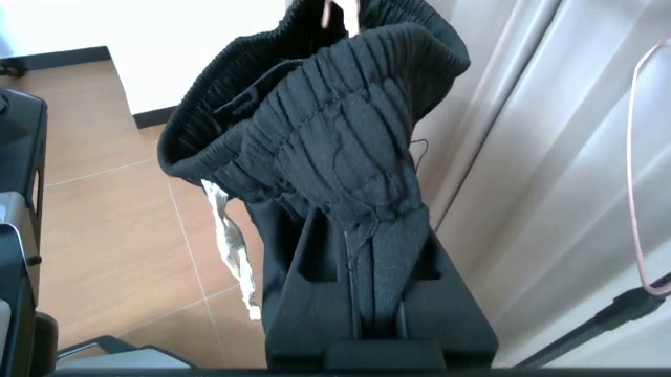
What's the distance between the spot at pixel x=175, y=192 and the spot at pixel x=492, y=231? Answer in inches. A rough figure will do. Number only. 50
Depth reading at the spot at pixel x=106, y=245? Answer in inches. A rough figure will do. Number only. 49
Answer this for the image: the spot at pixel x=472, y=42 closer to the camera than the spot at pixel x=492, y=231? yes
